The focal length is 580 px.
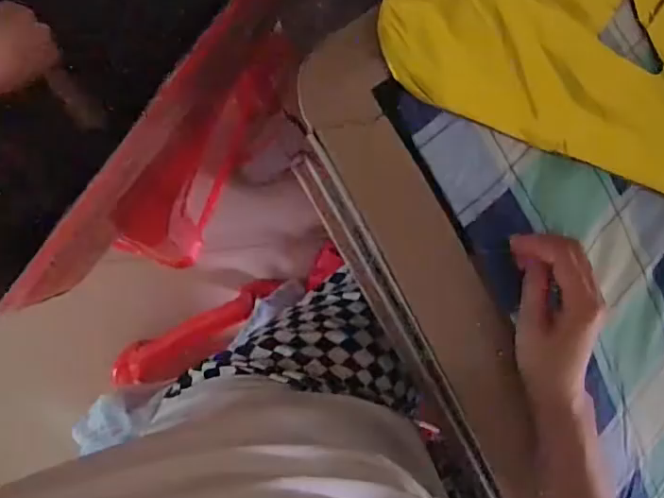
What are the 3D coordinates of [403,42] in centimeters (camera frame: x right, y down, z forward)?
(5.4, -14.2, 38.7)

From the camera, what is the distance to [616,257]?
1.424 feet

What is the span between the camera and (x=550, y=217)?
42.1cm

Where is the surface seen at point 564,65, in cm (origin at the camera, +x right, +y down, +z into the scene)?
(19.0, -13.7, 42.0)

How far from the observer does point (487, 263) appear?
41.4 cm

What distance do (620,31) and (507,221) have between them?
0.674 ft

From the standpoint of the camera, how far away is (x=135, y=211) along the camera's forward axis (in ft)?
2.008

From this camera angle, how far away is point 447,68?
0.395 metres

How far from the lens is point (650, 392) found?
1.504 ft

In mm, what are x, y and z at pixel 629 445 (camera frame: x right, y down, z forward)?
(276, 177, 454)

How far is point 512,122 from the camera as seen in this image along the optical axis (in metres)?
0.410

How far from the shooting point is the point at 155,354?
0.980 m

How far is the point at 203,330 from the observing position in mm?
1004
